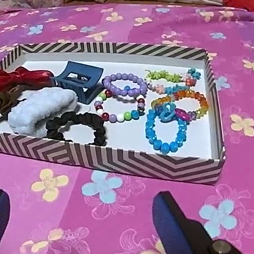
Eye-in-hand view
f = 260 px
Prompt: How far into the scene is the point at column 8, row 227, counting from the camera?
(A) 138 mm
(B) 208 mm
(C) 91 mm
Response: B

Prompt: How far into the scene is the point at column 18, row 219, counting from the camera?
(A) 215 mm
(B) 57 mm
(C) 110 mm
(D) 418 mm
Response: A

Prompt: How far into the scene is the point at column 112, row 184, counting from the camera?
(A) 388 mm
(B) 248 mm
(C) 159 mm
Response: B

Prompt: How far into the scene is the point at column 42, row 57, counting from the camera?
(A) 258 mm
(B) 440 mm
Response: B

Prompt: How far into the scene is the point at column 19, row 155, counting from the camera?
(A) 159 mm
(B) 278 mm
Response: B

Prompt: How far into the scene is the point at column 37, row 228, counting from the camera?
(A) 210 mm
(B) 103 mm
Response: A

